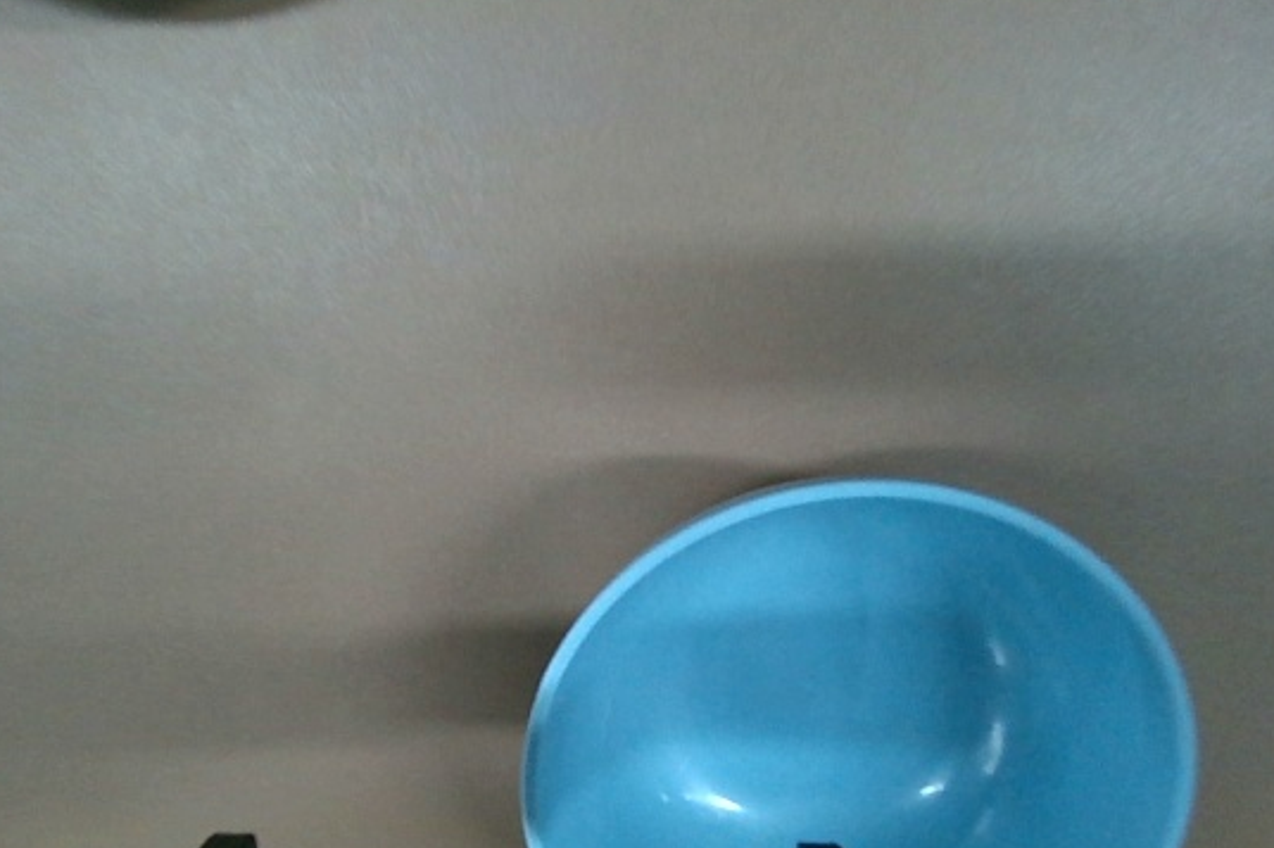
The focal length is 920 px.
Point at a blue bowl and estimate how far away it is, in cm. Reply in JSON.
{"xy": [902, 675], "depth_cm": 23.3}
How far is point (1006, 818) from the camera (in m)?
0.226
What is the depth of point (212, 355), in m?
0.220
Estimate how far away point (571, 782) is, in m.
0.219
